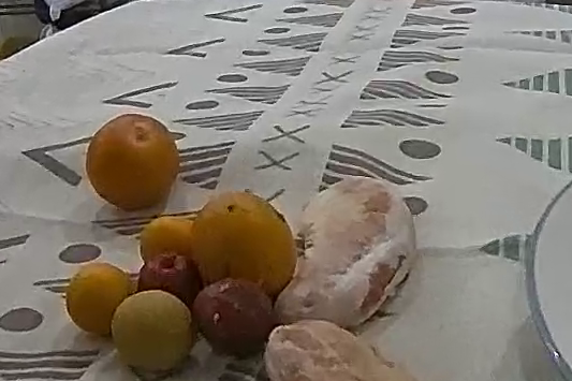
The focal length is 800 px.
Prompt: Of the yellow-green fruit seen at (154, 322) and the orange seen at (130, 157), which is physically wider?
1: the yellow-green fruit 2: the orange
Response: 2: the orange

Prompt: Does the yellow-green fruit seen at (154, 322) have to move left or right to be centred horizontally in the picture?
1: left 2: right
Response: 2: right

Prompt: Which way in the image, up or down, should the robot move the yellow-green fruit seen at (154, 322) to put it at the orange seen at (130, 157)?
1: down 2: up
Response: 2: up

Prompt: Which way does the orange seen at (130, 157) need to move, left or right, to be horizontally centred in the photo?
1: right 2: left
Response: 1: right

